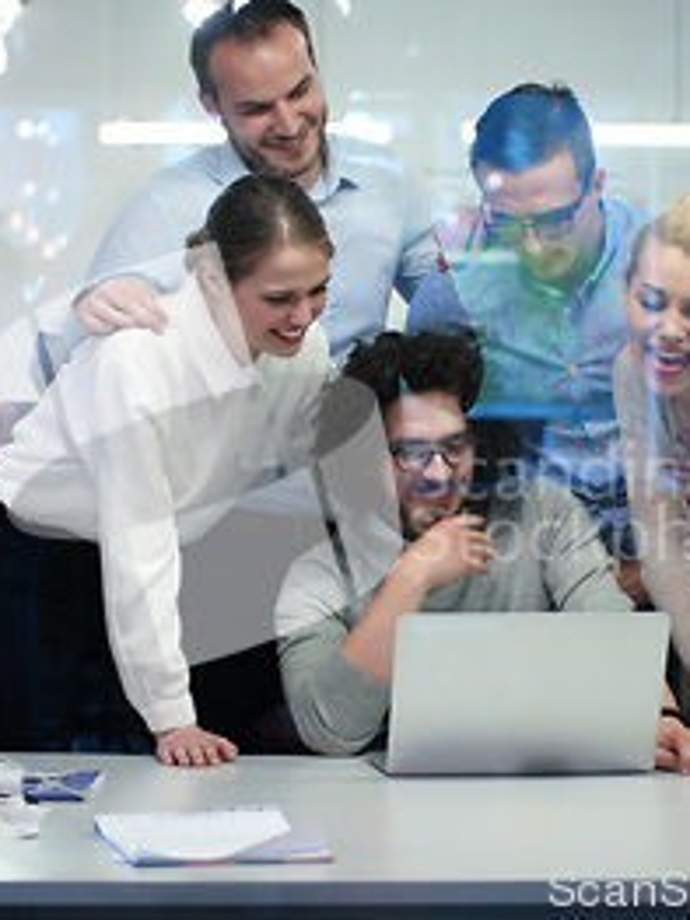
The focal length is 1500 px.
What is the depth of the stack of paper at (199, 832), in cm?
178.8
